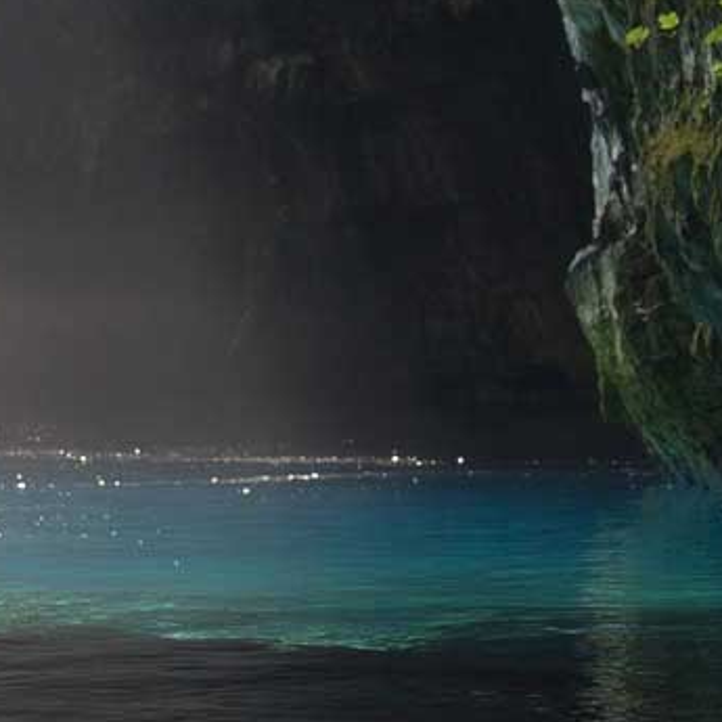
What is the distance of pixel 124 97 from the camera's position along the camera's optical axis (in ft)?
188

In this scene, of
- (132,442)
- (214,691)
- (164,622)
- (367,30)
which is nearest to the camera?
(214,691)

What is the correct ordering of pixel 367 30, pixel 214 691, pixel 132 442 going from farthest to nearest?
pixel 132 442 → pixel 367 30 → pixel 214 691

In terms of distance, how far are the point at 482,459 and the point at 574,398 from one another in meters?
3.55

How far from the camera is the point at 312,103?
52.1 m

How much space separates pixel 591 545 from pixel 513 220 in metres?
29.4

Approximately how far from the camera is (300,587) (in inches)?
703

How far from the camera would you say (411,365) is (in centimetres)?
5390

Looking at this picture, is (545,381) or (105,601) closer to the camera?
(105,601)

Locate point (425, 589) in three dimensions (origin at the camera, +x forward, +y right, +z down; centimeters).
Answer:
(1759, 53, 187)

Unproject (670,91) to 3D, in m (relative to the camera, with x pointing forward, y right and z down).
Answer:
(22.85, 3.33, -2.90)

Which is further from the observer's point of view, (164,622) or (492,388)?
(492,388)

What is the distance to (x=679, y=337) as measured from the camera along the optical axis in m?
31.9

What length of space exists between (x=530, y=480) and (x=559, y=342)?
1206 centimetres

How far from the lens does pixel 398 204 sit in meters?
53.0

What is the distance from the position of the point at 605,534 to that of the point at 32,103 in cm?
3814

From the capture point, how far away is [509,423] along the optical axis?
171 ft

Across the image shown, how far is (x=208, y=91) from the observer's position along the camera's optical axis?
54.9 metres

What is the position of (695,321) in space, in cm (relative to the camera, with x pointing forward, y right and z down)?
(3031, 474, -57)

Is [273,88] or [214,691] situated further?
[273,88]

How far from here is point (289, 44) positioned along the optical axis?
170ft

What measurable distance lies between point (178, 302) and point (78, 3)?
9.62 meters

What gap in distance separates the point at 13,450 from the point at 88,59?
12.2 m
